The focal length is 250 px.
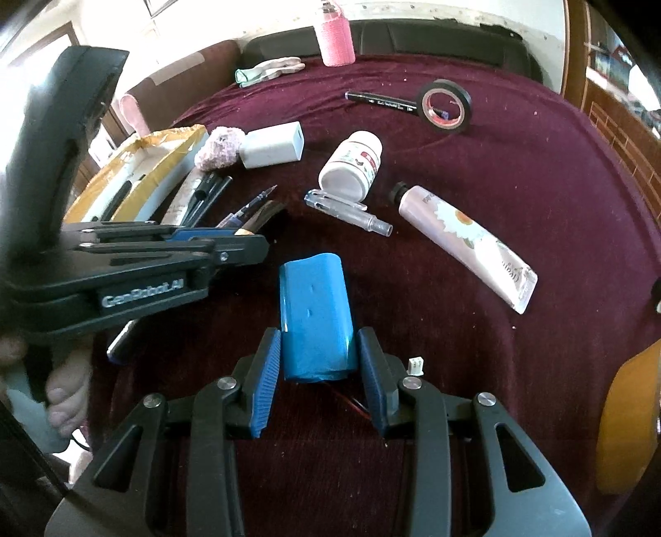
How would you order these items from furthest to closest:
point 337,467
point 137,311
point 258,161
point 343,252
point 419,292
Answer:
point 258,161 > point 343,252 > point 419,292 > point 337,467 > point 137,311

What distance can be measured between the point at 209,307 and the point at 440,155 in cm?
22.7

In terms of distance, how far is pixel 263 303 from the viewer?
15.0cm

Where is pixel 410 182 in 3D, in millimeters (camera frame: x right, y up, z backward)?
(73, 70, -182)

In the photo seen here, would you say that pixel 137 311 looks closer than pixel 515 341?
Yes

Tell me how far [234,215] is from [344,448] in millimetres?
177

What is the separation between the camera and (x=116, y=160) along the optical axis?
291mm

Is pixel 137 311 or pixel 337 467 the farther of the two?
pixel 337 467

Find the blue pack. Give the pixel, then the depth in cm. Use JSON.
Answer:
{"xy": [316, 314], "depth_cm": 12.0}

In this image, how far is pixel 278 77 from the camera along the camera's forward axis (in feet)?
1.56

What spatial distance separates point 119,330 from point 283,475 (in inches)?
6.16

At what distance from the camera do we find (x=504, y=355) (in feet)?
0.33

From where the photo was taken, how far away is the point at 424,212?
143 millimetres

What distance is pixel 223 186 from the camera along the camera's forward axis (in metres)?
0.22

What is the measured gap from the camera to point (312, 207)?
0.18 meters

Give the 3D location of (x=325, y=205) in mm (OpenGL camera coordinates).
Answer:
(6, 46, -175)

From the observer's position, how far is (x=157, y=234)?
0.14m

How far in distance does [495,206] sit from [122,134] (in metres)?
3.65
